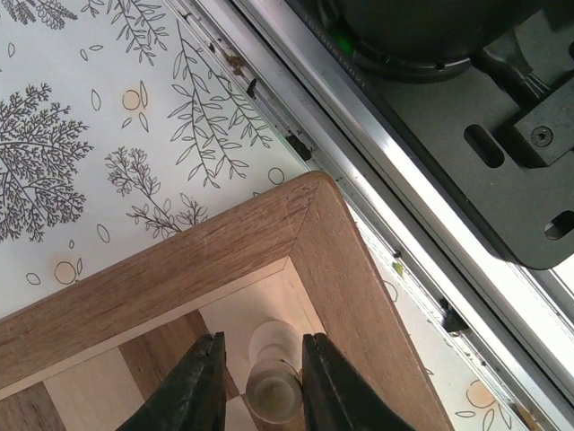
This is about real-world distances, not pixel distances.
[INFO] d(the spot at pixel (527, 333), the spot at pixel (55, 259)): 0.18 m
[INFO] the spot at pixel (527, 333) depth value: 0.15 m
[INFO] viewer distance to the spot at pixel (55, 259): 0.15 m
[INFO] the spot at pixel (153, 135) depth from viewpoint: 0.14 m
[INFO] d(the spot at pixel (252, 245), the spot at pixel (153, 135)): 0.06 m
